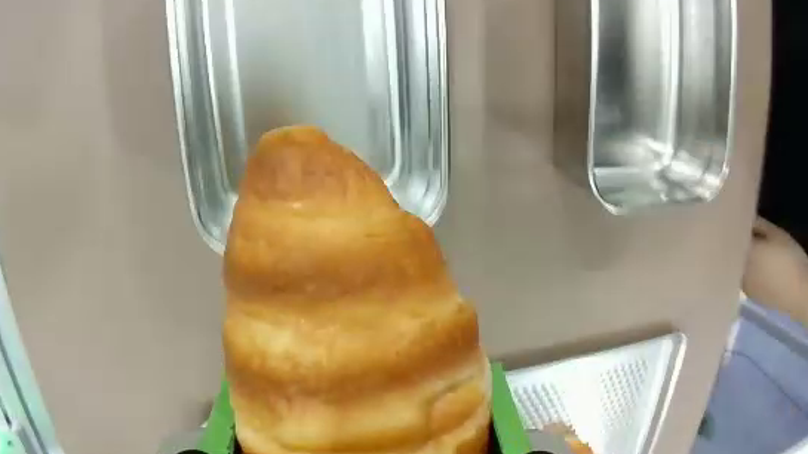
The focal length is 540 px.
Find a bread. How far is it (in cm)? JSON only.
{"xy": [350, 362], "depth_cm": 9.4}
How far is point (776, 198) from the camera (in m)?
0.452
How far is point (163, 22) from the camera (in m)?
0.264
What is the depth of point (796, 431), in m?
1.653
